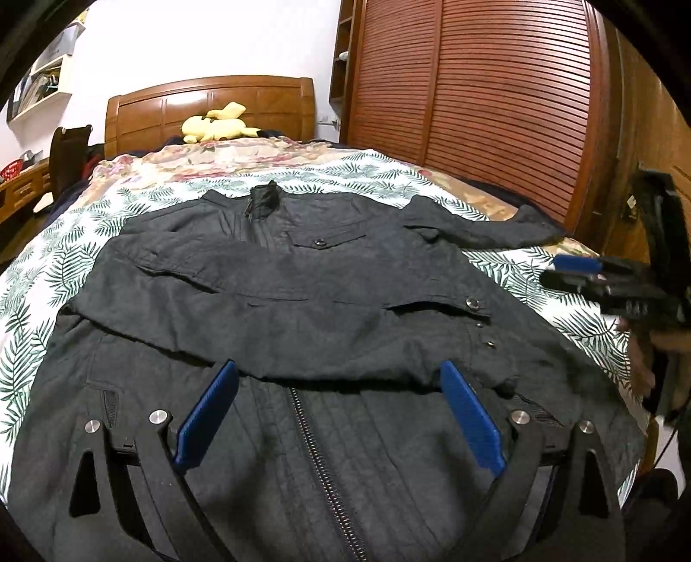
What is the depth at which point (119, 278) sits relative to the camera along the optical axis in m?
0.23

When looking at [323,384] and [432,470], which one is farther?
[323,384]

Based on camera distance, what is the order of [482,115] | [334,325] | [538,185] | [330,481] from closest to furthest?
[330,481] → [334,325] → [538,185] → [482,115]

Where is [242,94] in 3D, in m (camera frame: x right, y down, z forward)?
(-0.589, -1.205, 1.213)

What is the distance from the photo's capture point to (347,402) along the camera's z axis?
0.16m

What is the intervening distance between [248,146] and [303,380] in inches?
50.34

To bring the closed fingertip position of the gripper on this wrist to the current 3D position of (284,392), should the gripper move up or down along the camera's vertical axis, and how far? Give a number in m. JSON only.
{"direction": "down", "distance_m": 0.029}

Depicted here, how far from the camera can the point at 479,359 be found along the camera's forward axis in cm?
17.3

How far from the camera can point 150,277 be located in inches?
9.36

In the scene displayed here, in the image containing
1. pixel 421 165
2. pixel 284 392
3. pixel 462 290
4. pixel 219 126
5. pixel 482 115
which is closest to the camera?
pixel 284 392

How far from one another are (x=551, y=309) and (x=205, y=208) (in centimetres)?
55.4

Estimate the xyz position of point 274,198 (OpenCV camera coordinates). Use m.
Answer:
(-0.117, -0.169, 0.448)

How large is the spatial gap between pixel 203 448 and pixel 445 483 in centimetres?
12.6

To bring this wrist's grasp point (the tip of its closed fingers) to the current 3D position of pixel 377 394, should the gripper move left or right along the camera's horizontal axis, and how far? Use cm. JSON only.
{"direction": "right", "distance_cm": 2.5}

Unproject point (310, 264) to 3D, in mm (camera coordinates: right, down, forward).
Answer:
(-31, -32, 292)

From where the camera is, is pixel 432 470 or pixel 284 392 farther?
pixel 284 392

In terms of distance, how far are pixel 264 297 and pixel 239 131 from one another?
137.6 cm

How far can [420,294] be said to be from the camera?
244 millimetres

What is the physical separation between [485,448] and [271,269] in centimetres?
25.0

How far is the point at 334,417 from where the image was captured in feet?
0.49

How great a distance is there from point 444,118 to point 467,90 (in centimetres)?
16.0

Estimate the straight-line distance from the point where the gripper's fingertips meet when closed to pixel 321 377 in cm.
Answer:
4.5

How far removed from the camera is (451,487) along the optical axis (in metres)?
0.11

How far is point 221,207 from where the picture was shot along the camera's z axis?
41.6 centimetres

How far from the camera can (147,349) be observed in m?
0.17

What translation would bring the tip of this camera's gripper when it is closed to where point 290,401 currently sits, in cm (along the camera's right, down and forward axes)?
(-3.0, 3.3, 2.6)

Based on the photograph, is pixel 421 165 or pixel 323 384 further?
pixel 421 165
